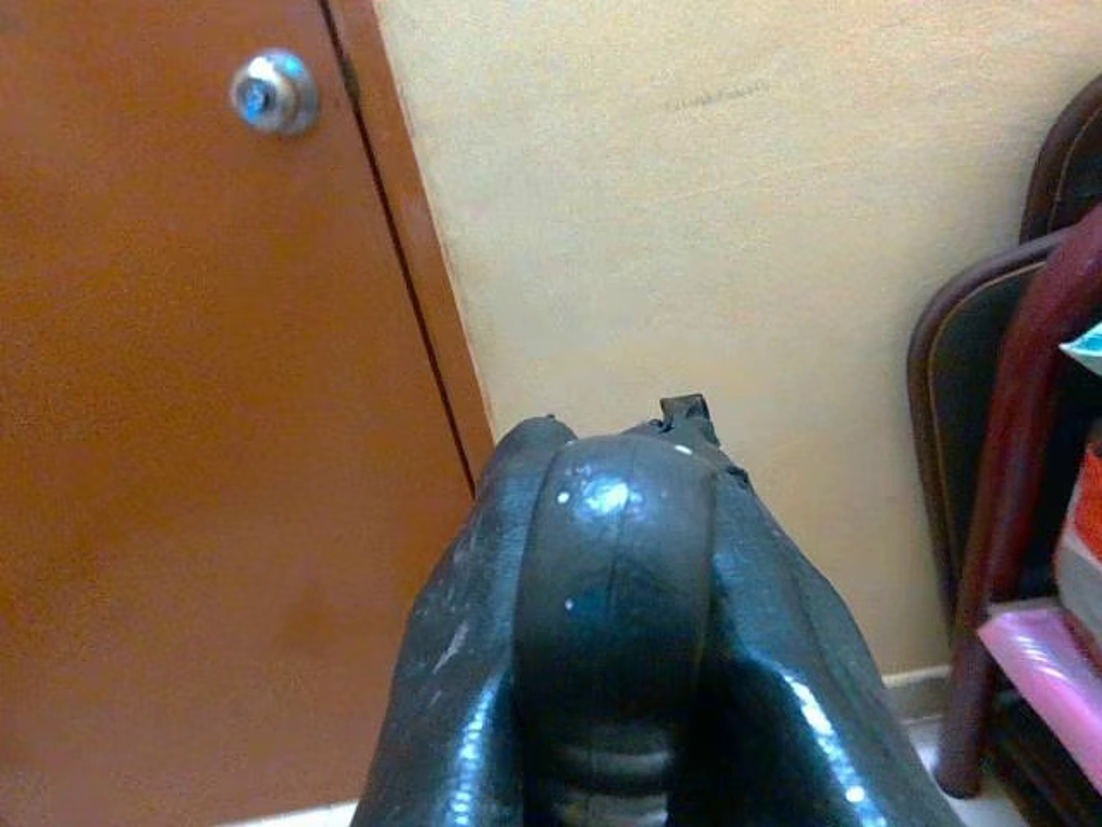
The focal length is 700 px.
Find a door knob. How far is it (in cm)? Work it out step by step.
Position in the image: (272, 90)
Edge pixels: (229, 92), (317, 92)
Apparent size = 317 - 229 = 88 px
Physical size ≈ 6.7 cm
Distance = focal length · physical size / apparent size = 700 · 6.7 / 88 = 53.3 cm
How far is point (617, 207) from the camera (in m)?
0.608
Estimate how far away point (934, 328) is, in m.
0.627
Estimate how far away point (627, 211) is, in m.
0.609
